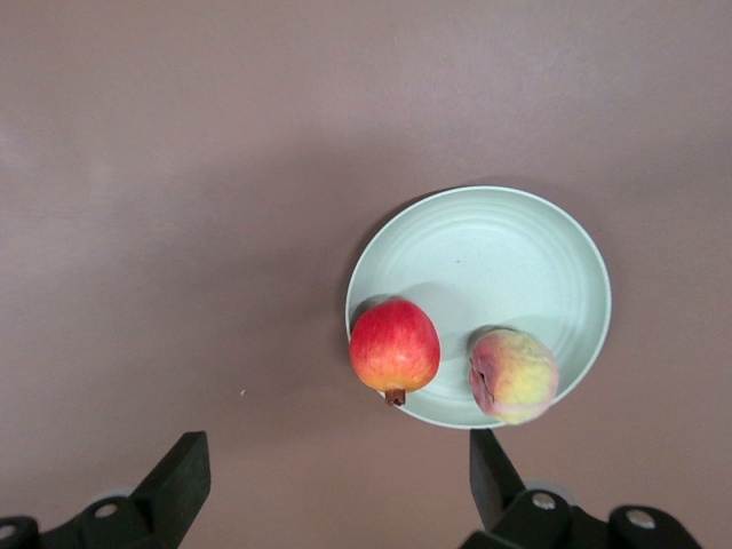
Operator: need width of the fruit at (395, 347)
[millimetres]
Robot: 75 mm
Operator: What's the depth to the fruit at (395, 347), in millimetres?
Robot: 349 mm
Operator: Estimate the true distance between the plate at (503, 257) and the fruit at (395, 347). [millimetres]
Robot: 125 mm
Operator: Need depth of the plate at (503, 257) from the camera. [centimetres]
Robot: 38.3 cm
